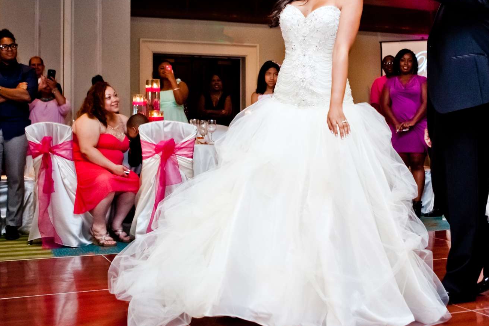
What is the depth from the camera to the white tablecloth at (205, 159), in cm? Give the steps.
Edge pixels: (196, 143), (196, 175)
Actual span across the view ≈ 25.5 cm
Apparent span = 175 − 143 = 32 px
Focal length ≈ 690 px
Depth = focal length × actual span / apparent span = 690 × 25.5 / 32 = 549.8 cm
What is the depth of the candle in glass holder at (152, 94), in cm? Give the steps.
Edge pixels: (152, 78), (154, 110)
Actual span across the view ≈ 31.1 cm
Apparent span = √((154 − 152)² + (110 − 78)²) = 32 px
Depth = focal length × actual span / apparent span = 690 × 31.1 / 32 = 670.6 cm
